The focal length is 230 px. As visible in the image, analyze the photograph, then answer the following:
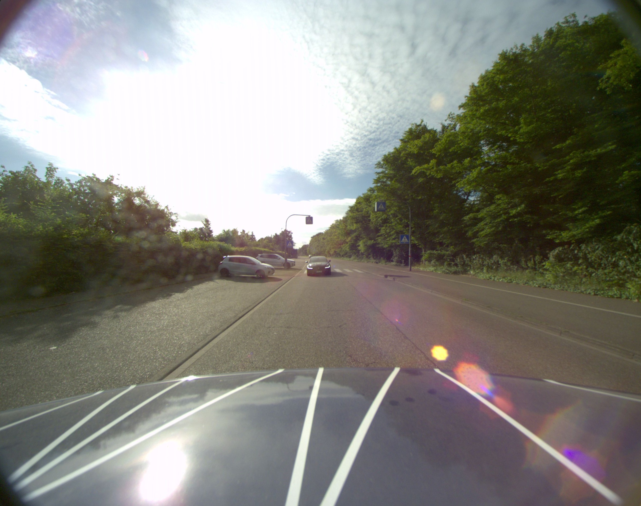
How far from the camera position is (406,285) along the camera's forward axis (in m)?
12.2

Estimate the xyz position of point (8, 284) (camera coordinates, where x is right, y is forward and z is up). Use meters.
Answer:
(-8.80, 6.33, -0.81)

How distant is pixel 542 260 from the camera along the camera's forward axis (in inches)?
400

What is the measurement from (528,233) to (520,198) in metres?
2.34

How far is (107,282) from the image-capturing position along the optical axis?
9.43 m

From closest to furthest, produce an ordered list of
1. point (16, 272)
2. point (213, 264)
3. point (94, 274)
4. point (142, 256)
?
point (16, 272)
point (94, 274)
point (142, 256)
point (213, 264)

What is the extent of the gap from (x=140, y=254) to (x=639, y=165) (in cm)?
2185

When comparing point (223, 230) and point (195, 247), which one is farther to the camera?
point (223, 230)

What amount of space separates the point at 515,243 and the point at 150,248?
64.2 feet

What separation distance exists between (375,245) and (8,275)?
119 ft

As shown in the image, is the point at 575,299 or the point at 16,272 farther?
the point at 575,299

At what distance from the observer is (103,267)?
9.00 metres

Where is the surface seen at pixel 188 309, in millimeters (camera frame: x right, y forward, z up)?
(-4167, 7032, -1693)

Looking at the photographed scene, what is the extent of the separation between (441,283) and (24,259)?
53.2 feet

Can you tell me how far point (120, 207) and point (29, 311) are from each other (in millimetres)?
10789

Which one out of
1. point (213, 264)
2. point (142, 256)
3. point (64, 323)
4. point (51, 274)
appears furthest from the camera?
point (213, 264)

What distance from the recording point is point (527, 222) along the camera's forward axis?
12484 mm

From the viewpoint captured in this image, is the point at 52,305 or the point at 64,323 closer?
the point at 64,323

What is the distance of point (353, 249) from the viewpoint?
5280 cm

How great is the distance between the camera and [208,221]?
77.4 metres

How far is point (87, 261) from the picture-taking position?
8556 millimetres

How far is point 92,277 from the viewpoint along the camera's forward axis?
873 centimetres

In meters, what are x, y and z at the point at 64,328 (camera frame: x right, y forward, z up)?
(-5.80, 5.08, -1.66)
